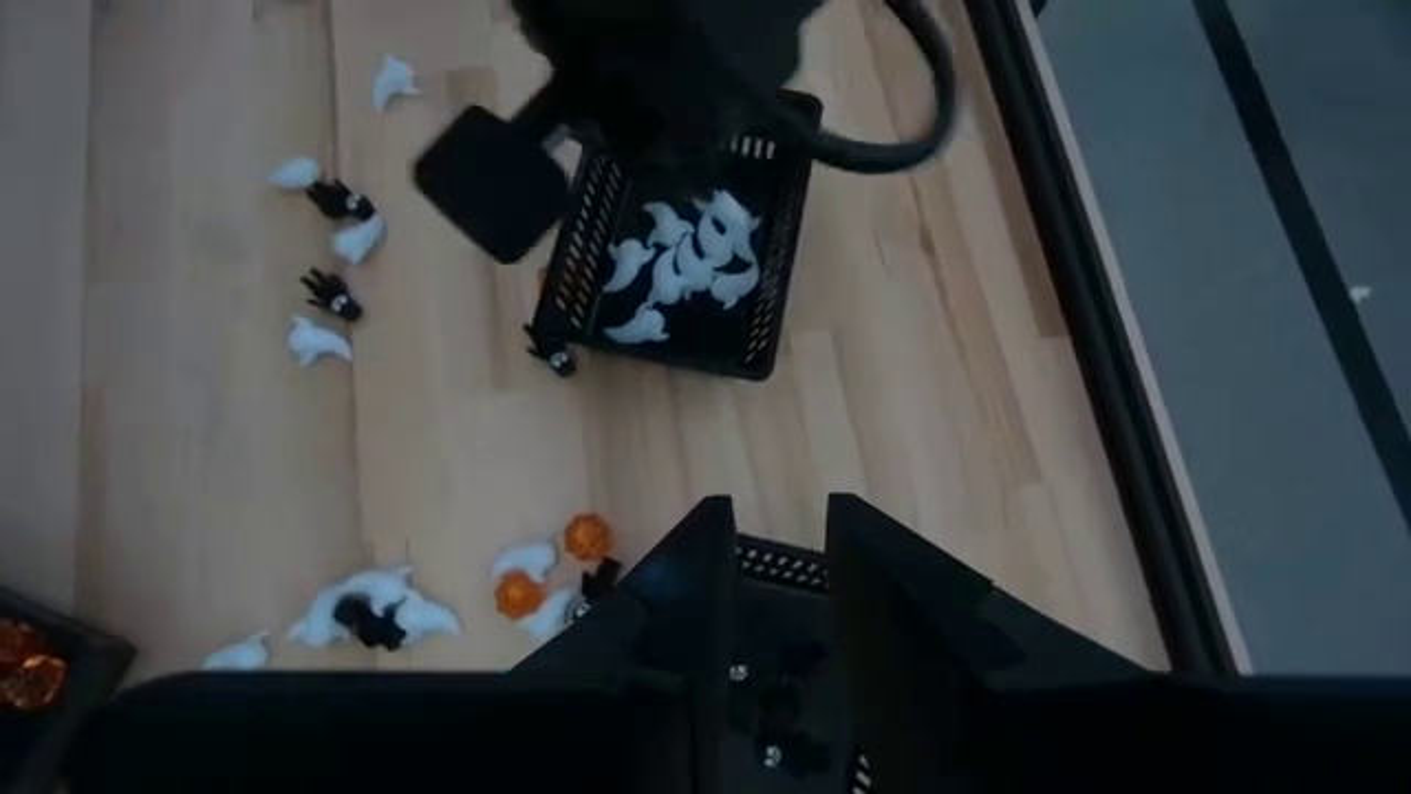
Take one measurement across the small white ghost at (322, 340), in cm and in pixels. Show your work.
True size ≈ 3.0 cm
Endpoints: (287, 340), (345, 340)
Apparent size = 345 − 287 = 58 px
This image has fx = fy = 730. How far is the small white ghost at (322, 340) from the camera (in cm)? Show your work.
Distance from the camera = focal length × true size / apparent size = 730 × 3.0 / 58 = 37.8 cm
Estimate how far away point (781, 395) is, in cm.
38.4
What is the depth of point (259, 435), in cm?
36.7
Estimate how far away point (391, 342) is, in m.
0.38
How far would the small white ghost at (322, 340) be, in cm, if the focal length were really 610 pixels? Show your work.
Distance from the camera = focal length × true size / apparent size = 610 × 3.0 / 58 = 31.6 cm
